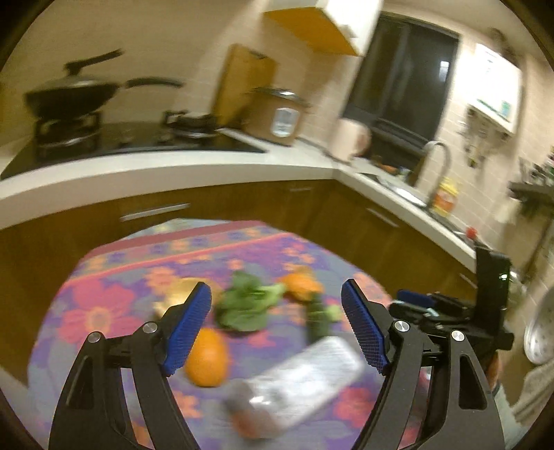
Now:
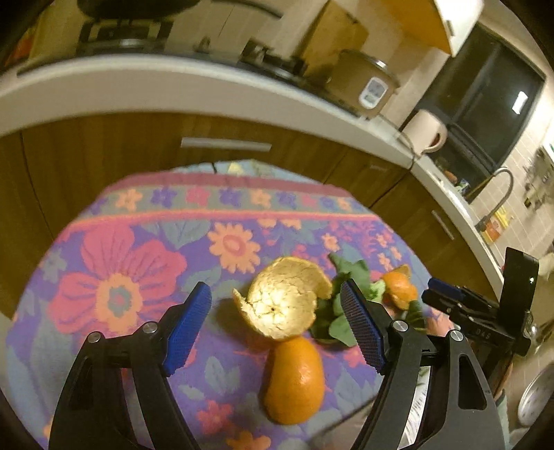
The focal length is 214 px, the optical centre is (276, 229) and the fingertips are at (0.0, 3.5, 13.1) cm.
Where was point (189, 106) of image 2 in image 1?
[119, 193]
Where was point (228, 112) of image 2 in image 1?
[146, 190]
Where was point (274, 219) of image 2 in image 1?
[189, 257]
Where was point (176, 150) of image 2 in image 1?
[118, 225]
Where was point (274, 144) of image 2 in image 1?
[190, 201]
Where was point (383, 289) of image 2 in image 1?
[282, 289]
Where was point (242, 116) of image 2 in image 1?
[158, 191]
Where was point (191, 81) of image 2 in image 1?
[116, 177]
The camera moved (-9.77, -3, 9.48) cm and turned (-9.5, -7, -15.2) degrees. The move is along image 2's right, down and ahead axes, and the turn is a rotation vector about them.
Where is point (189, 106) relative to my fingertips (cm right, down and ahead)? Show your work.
Same point in image 1: (119, 193)
Lens distortion: too large to triangulate
Depth by eye ≈ 19.7 cm
Right of the camera ≈ -9.8 cm
Down from the camera ≈ -13.9 cm
From the fingertips = (right, down, depth) - fingertips = (-9.8, -13.9, 19.7) - (0.0, 3.5, 13.1) = (-9.8, -17.4, 6.6) cm
Between the fingers? no
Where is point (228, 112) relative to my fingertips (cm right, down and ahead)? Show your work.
Same point in image 1: (146, 190)
Lens distortion: too large to triangulate
Depth by eye ≈ 23.0 cm
Right of the camera ≈ -6.0 cm
Down from the camera ≈ -14.5 cm
From the fingertips = (right, down, depth) - fingertips = (-6.0, -14.5, 23.0) - (0.0, 3.5, 13.1) = (-6.0, -18.0, 9.9) cm
Between the fingers? no
